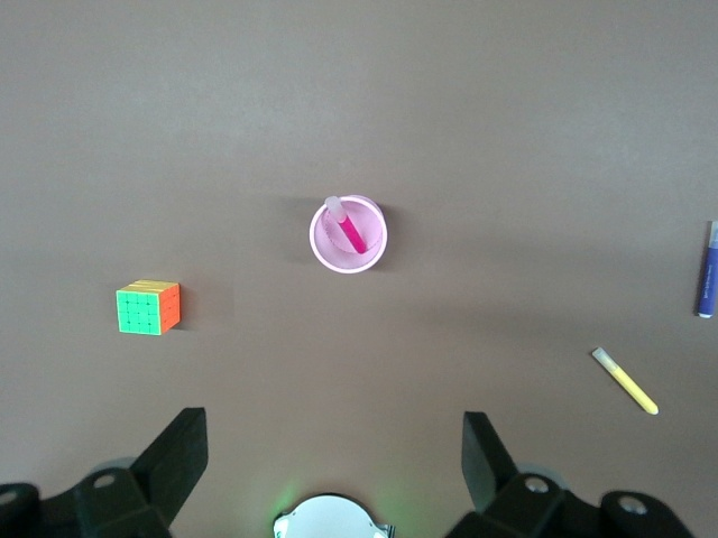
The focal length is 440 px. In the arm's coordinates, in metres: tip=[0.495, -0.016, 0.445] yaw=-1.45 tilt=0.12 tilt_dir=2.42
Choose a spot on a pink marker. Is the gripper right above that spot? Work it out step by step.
Pink marker: pixel (338, 212)
Going straight down, the gripper lands at: (383, 264)
Gap right in the picture ≈ -0.046 m
Gap up in the picture ≈ 0.076 m
Picture right, in the arm's axes = (cos(yaw), sin(yaw)) = (cos(-1.45), sin(-1.45)) = (0.121, -0.993)
Picture up, in the arm's axes = (-sin(yaw), cos(yaw)) = (0.993, 0.121)
Move = gap right × picture right + gap up × picture up = -0.046 × (0.121, -0.993) + 0.076 × (0.993, 0.121) = (0.070, 0.055) m
Goal = tip + move = (0.495, -0.016) + (0.070, 0.055) = (0.565, 0.039) m
Length of the move = √(0.070² + 0.055²) = 0.089 m
Lined up (within 0.02 m)? 0.089 ≥ 0.02, so no
